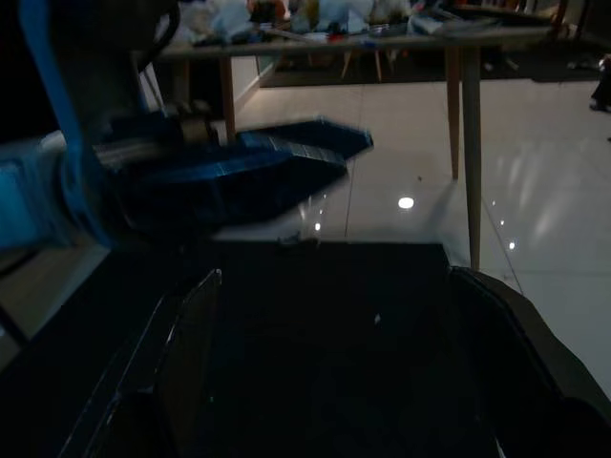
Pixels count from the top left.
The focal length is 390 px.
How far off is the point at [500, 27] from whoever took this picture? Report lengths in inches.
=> Around 37.2 in
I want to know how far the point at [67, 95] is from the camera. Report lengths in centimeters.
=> Around 14.6 cm
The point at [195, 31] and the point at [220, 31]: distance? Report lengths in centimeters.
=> Around 11.1 cm
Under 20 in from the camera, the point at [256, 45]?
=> No
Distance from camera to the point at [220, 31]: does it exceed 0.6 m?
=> Yes
